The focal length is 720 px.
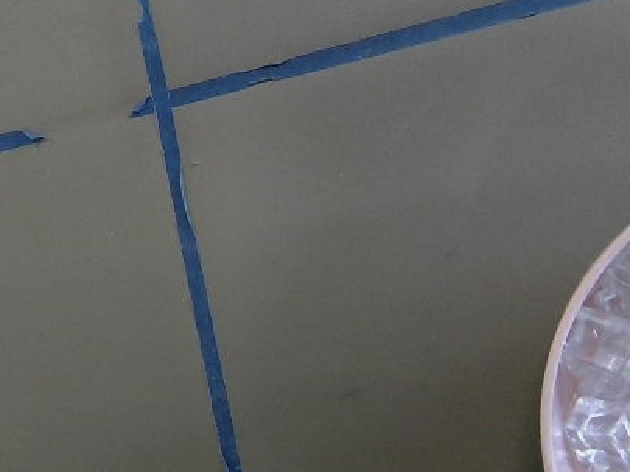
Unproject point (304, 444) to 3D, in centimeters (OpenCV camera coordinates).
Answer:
(-0.6, 10.9, 38.6)

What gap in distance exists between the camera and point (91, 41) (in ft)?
1.272

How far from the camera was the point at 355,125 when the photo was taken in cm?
36.7

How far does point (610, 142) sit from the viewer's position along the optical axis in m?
0.347

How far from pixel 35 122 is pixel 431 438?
27.5cm

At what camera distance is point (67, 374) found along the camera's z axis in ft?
1.336

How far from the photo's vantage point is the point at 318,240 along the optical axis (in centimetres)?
37.5

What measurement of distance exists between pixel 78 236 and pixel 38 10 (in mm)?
131

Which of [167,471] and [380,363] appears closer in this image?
[380,363]

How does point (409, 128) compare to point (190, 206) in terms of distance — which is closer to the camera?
point (409, 128)

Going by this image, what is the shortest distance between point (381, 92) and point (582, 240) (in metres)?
0.119

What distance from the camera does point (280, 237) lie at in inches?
14.91

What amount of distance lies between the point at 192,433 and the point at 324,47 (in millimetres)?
219

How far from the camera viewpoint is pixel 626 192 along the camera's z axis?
0.348m

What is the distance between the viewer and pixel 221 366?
0.390 metres

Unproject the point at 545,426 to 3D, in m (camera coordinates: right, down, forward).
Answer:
(0.082, 0.068, 0.272)

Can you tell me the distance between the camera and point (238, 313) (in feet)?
1.268

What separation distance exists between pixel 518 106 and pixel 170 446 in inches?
10.08

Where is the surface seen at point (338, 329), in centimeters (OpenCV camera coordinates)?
(1.2, 4.8, 37.8)

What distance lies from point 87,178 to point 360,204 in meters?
0.153

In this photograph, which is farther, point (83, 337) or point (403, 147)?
point (83, 337)
